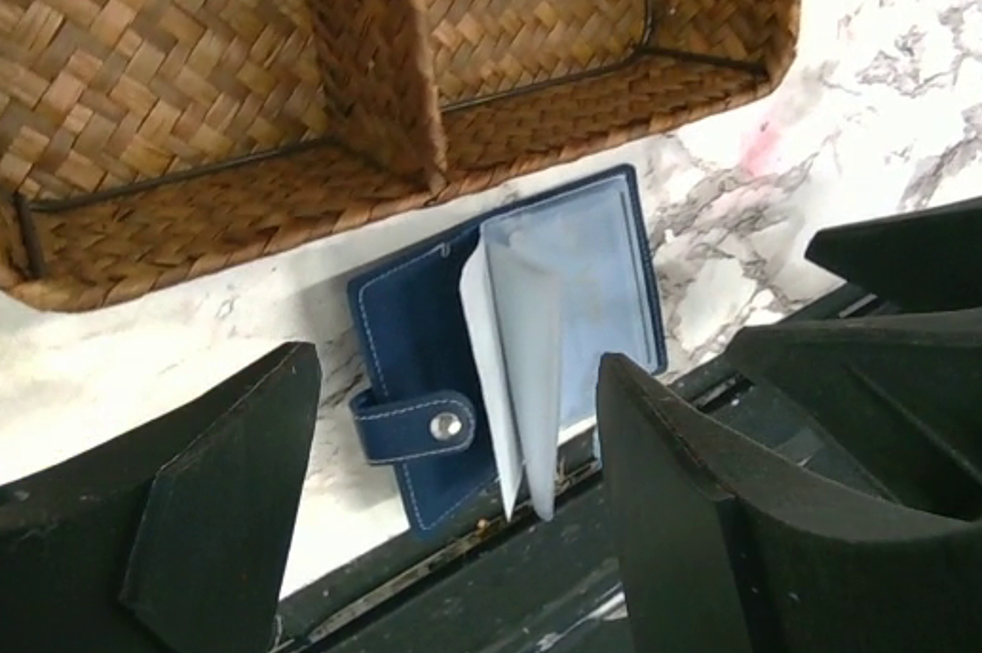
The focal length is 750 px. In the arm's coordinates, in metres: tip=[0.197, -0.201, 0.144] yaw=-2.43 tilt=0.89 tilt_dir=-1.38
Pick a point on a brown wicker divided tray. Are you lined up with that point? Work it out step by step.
Brown wicker divided tray: pixel (154, 19)
Spot straight below the gripper: (267, 290)
Gap right in the picture ≈ -0.033 m
Gap up in the picture ≈ 0.087 m
Picture right, in the arm's axes = (cos(yaw), sin(yaw)) = (cos(-2.43), sin(-2.43)) = (-0.757, -0.653)
Picture up, in the arm's axes = (-sin(yaw), cos(yaw)) = (0.653, -0.757)
Move = gap right × picture right + gap up × picture up = -0.033 × (-0.757, -0.653) + 0.087 × (0.653, -0.757) = (0.082, -0.044) m
Target = tip + move = (0.197, -0.201) + (0.082, -0.044) = (0.279, -0.245) m
Distance to move = √(0.082² + (-0.044)²) = 0.093 m
Lined up (within 0.02 m)? 0.093 ≥ 0.02, so no
